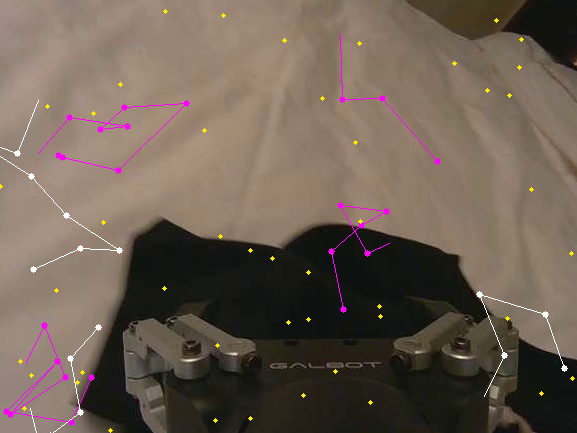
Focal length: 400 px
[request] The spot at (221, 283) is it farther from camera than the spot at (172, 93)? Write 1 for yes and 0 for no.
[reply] 0
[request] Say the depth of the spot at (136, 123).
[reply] 33.7 cm.
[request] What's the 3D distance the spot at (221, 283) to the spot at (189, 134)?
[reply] 15.5 cm.
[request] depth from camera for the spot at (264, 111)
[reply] 43.1 cm.
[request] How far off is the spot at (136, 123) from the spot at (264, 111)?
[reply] 14.3 cm.
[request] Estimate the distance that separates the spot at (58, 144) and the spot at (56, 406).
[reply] 18.6 cm.
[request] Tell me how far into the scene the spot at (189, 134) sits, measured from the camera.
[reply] 35.7 cm.
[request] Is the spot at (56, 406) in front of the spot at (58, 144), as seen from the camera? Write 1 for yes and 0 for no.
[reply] 1
